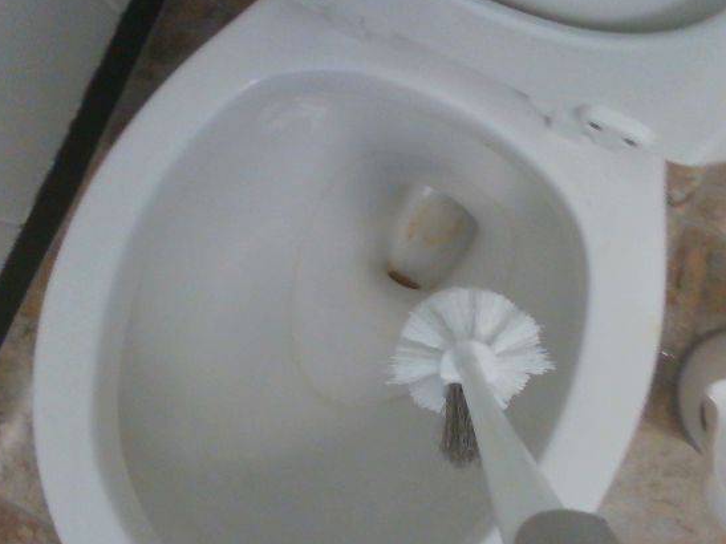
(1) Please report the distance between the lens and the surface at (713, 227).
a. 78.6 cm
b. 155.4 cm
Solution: a
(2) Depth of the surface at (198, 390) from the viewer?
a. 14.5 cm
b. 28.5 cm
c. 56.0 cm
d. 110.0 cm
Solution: c
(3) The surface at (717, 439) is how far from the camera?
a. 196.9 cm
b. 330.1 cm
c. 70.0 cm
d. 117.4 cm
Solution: c
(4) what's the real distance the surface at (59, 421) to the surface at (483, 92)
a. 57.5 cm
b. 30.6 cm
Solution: b
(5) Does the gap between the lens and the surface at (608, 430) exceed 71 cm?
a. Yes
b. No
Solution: b
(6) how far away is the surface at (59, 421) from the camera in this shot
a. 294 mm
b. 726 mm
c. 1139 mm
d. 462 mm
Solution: d
